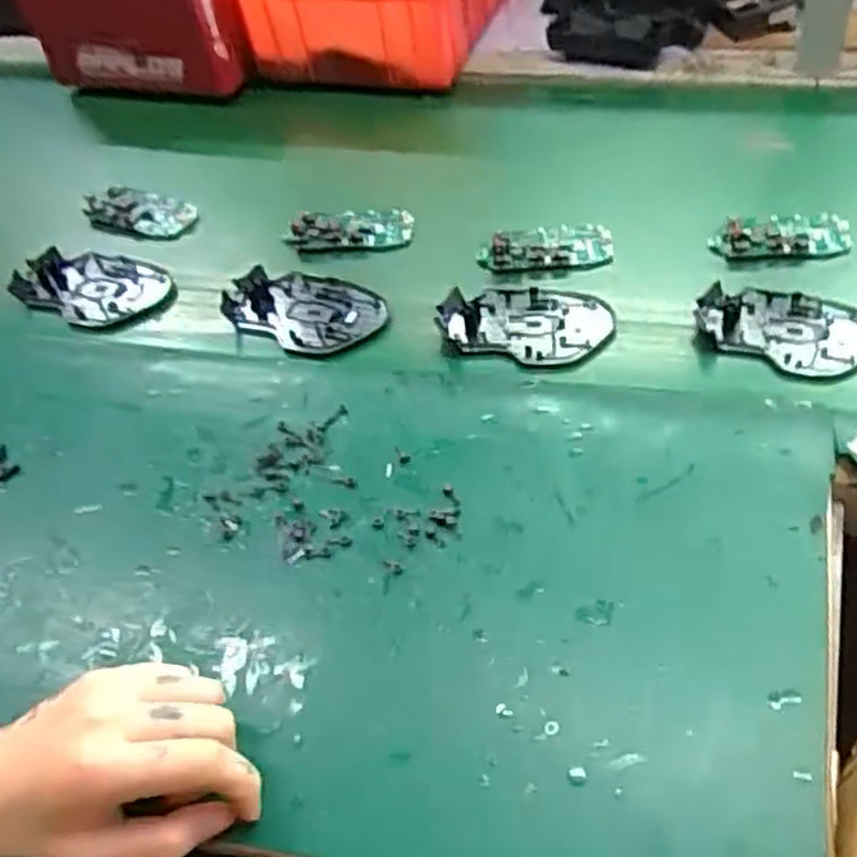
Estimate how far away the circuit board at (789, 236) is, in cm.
58.6
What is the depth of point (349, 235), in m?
0.61
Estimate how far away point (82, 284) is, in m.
0.60
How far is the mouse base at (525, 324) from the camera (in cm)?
55.1
